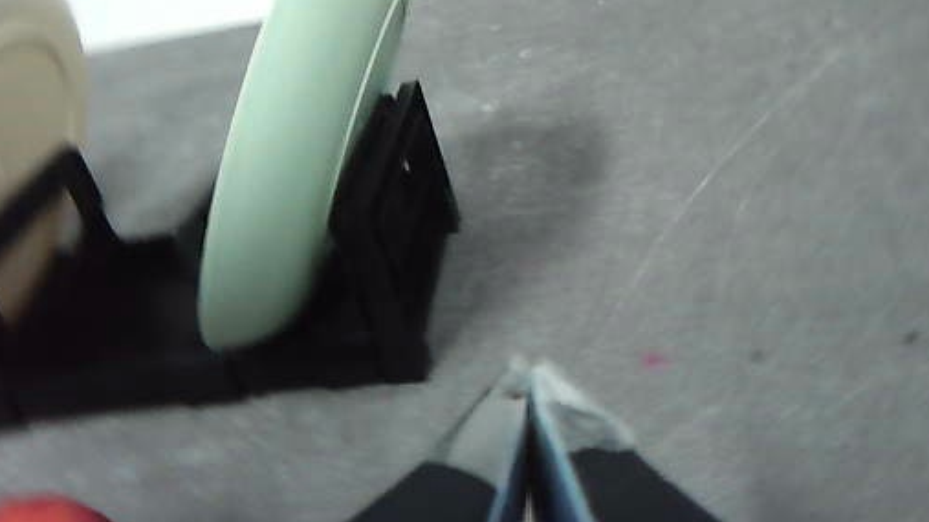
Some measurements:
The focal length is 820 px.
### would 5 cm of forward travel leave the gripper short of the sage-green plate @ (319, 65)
Yes.

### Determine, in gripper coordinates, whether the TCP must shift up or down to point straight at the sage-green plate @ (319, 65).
It's up.

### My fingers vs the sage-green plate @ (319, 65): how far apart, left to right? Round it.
From here, 0.06 m left.

